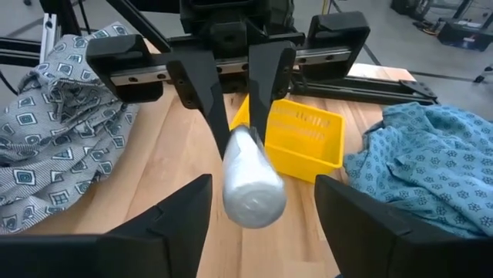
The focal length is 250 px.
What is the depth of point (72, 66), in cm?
31.4
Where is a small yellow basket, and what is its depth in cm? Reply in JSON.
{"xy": [305, 128], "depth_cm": 41.2}
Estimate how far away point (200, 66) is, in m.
0.155
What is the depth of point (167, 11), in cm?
71.7
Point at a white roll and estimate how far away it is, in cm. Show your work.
Pixel: (254, 194)
Endpoints: (224, 177), (280, 177)
Size in pixels = 280 - 224 = 56 px
Real size ≈ 2.3 cm
Depth = focal length × real size / size in pixels = 250 × 2.3 / 56 = 10.3 cm
